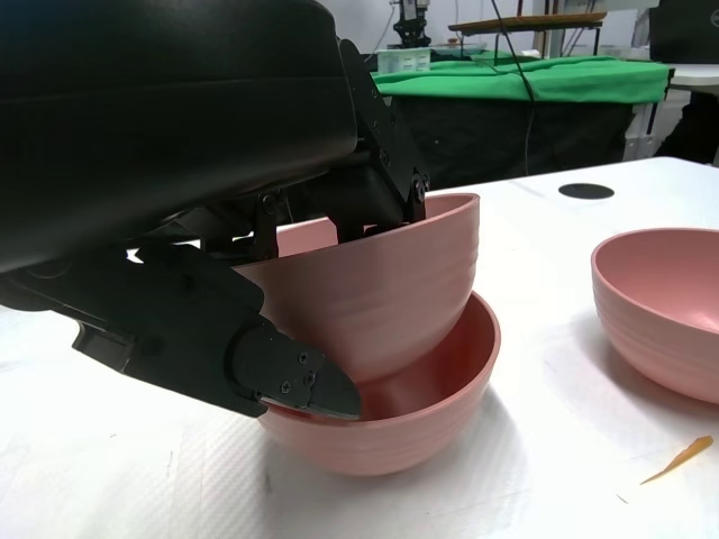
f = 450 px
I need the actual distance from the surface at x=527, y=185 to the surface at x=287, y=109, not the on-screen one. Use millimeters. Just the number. 522
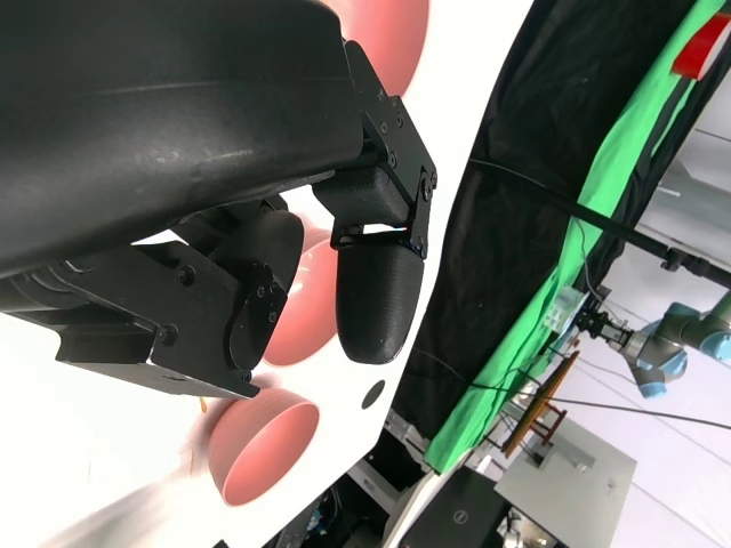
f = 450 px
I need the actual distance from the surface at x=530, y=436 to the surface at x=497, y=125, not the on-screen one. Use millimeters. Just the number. 1191
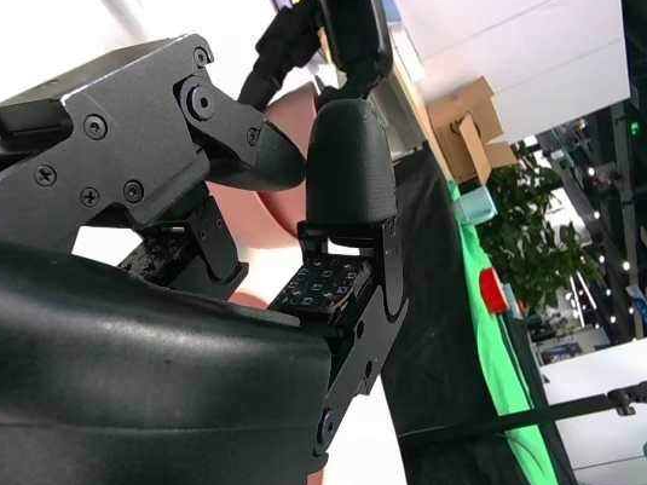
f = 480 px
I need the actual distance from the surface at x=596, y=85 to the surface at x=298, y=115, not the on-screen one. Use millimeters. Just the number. 2468
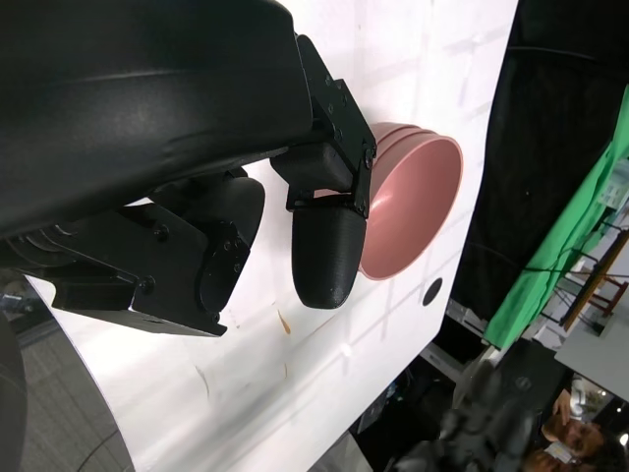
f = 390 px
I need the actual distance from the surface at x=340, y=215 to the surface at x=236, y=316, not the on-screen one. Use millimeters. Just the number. 230
